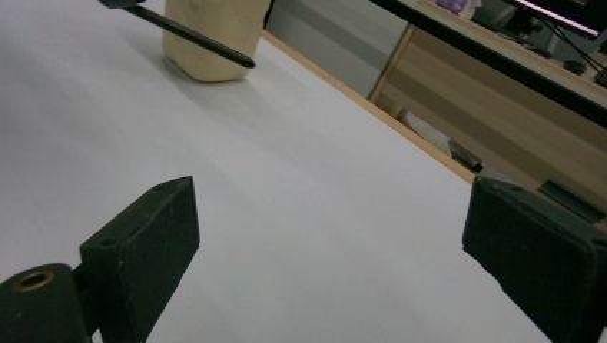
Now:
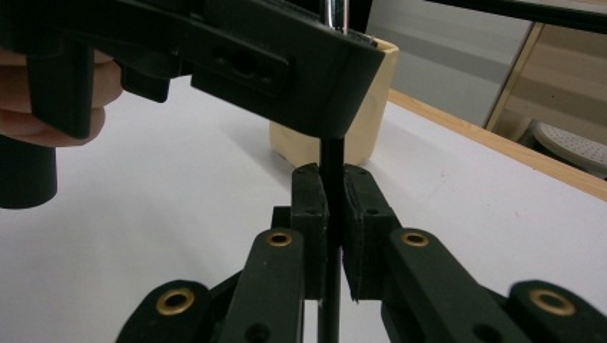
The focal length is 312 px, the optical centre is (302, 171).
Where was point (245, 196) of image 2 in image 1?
[133, 80]
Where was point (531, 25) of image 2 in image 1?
[407, 25]
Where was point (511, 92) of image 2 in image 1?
[387, 79]
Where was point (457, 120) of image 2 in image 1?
[326, 75]
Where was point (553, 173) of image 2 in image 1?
[380, 119]
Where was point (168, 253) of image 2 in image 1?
[57, 101]
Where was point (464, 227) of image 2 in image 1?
[303, 128]
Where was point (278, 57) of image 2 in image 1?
moved
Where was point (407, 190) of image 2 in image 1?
[269, 102]
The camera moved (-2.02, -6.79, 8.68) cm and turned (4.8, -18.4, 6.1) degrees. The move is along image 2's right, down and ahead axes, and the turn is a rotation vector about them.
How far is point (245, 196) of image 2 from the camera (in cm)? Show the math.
In image 1: (133, 80)
Lens distortion: small
Corrected for the turn = (133, 80) rotated by (-4.8, 18.4, -6.1) degrees = (242, 127)
Shift in y = 127 - 196 = -69 px
Pixels from centre = 127 - 171 = -44 px
Depth = (focal length * move down - pixels from centre * move ahead) / shift = (312 * (-6.79) - (-44) * 8.68) / (-69) = (-2118.48 - (-381.92)) / (-69) = -1736.56 / (-69) = 25.2 cm
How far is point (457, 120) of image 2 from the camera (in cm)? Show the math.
In image 1: (326, 75)
Lens distortion: small
Corrected for the turn = (326, 75) rotated by (-4.8, 18.4, -6.1) degrees = (421, 89)
Shift in x = 421 - 457 = -36 px
Pixels from centre = 421 - 302 = 119 px
Depth = (focal length * move right - pixels from centre * move ahead) / shift = (312 * (-2.02) - 119 * 8.68) / (-36) = (-630.24 - 1032.92) / (-36) = -1663.16 / (-36) = 46.2 cm
